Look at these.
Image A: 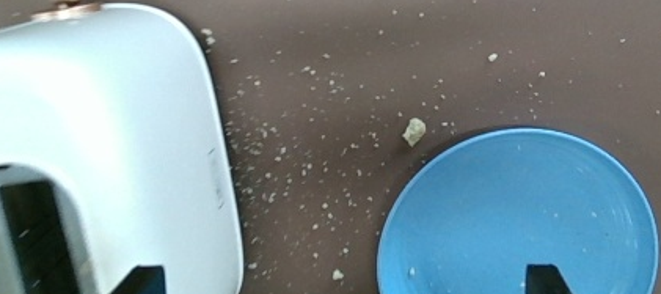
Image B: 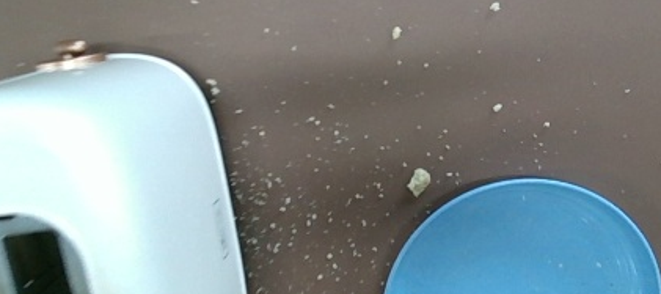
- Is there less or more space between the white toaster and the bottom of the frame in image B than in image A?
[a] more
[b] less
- [b]
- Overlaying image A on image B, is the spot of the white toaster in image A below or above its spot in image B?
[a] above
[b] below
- [a]
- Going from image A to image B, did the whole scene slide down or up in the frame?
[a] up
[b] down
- [b]
